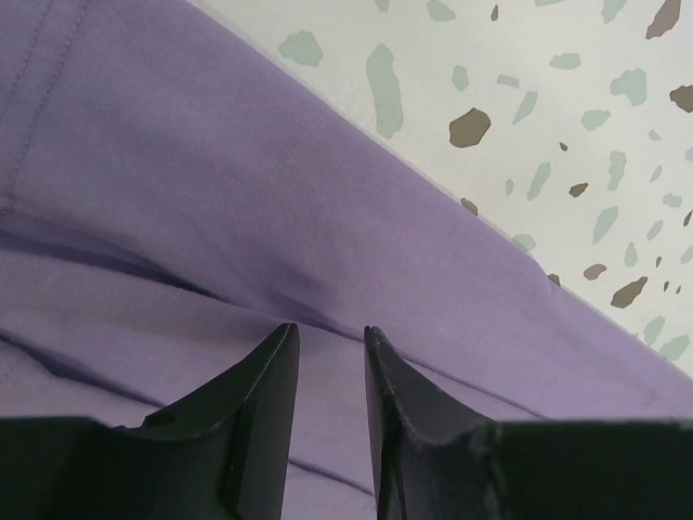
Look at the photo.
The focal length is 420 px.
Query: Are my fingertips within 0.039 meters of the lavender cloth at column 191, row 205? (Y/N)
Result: N
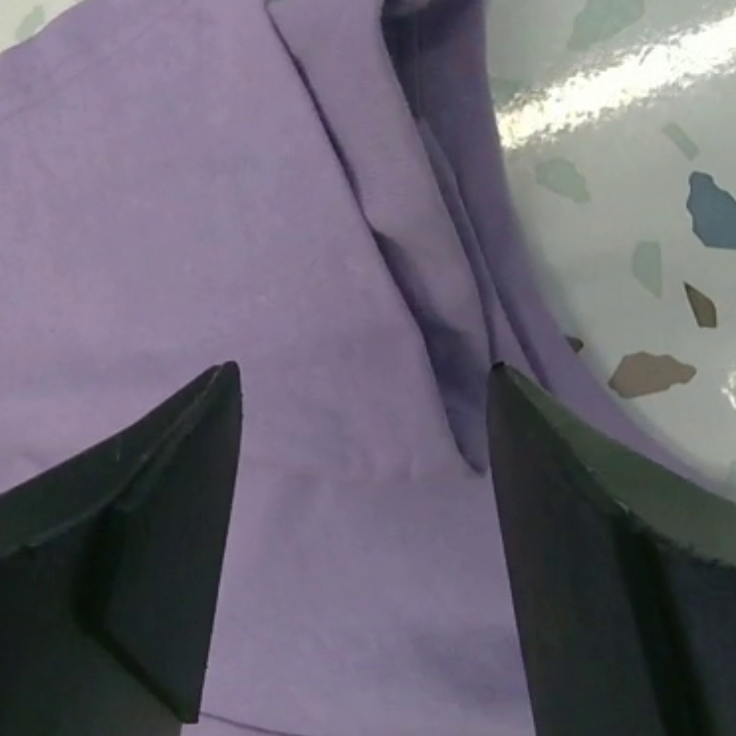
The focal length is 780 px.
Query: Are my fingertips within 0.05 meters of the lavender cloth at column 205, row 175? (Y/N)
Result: N
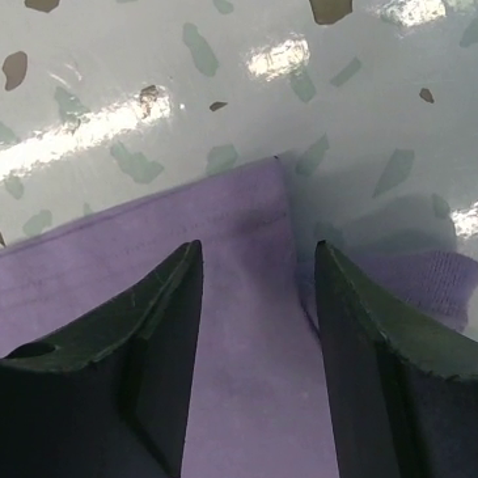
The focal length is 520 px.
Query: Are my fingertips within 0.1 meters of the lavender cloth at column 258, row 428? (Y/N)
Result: Y
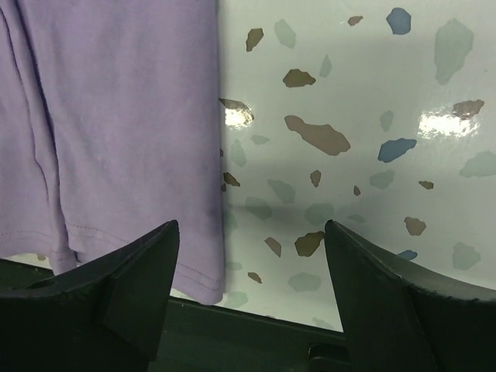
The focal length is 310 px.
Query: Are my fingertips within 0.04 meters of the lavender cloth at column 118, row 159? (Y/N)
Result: N
